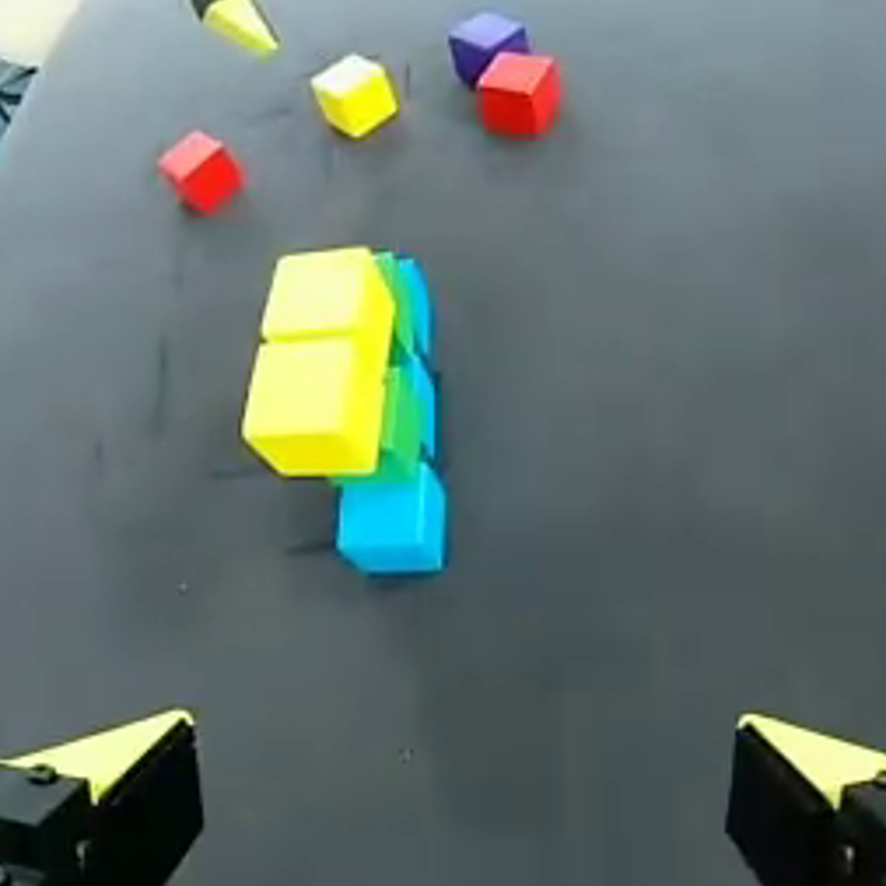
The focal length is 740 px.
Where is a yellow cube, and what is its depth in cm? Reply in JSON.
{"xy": [313, 390], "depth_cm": 19.9}
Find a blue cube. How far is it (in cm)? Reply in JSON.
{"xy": [393, 513], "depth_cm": 24.2}
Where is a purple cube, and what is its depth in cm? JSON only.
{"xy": [485, 36], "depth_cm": 34.4}
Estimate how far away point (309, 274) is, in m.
0.22
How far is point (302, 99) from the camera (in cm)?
40.0
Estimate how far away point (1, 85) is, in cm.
140.8
